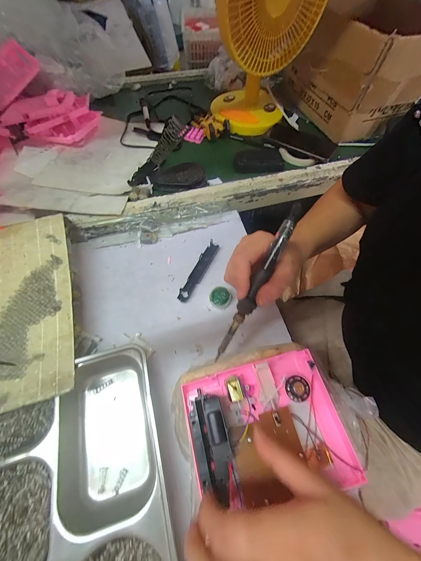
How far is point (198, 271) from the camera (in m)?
0.364
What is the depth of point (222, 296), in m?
0.339
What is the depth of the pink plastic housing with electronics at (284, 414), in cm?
23.6
